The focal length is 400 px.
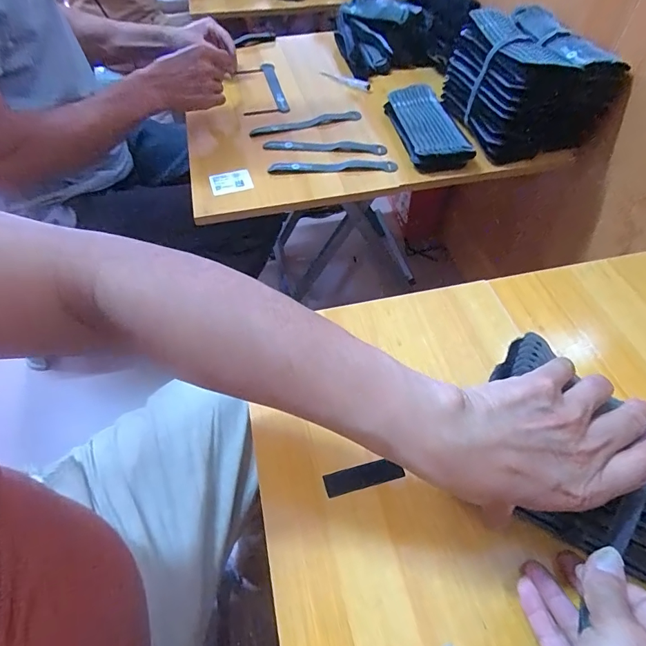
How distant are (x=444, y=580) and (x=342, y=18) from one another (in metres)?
1.003

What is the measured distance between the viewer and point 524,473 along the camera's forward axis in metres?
0.242

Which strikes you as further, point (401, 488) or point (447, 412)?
point (401, 488)

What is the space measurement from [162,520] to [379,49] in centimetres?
89.4

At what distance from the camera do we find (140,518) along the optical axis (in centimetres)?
40.1

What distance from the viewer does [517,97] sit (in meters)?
0.561

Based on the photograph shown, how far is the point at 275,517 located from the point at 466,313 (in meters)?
0.297

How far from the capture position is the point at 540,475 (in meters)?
0.243

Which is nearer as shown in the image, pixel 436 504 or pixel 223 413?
pixel 436 504

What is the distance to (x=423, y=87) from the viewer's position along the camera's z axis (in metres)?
0.694

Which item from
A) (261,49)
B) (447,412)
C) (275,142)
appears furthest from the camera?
(261,49)

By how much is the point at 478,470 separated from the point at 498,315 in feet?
0.874

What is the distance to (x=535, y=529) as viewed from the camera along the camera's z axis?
315 mm

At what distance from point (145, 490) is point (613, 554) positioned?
15.65 inches

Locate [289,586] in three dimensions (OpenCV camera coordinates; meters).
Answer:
(-0.025, 0.200, 0.308)

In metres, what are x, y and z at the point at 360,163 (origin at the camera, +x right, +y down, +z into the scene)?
(0.059, -0.249, 0.634)

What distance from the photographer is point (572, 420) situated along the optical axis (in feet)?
0.804

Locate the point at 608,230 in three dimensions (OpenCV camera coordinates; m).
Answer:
(0.442, -0.144, 0.627)

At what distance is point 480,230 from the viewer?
1.205 m

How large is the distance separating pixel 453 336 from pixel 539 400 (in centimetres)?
21.0

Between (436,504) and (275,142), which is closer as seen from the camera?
(436,504)

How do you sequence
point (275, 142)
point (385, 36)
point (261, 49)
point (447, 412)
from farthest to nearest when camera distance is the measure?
point (261, 49), point (385, 36), point (275, 142), point (447, 412)

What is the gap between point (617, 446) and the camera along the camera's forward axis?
0.250m
